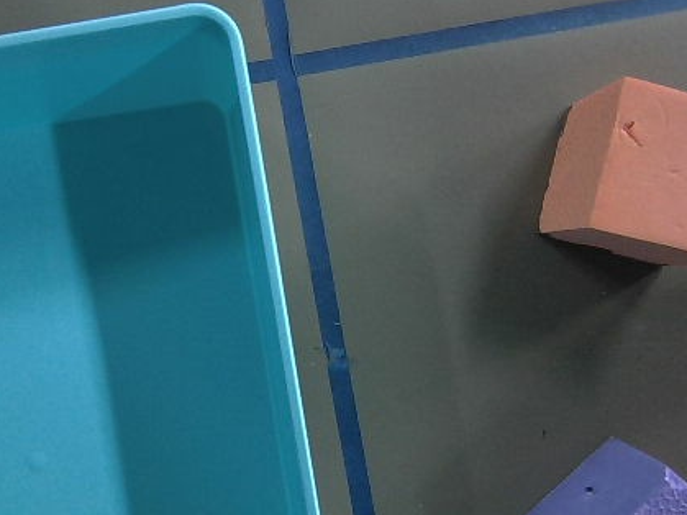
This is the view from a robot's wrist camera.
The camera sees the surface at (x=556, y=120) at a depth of 14 inches.
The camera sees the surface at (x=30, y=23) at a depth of 13 inches.
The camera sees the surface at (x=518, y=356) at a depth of 14 inches.
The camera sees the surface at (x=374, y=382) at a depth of 14 inches.
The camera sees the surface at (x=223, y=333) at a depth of 14 inches.
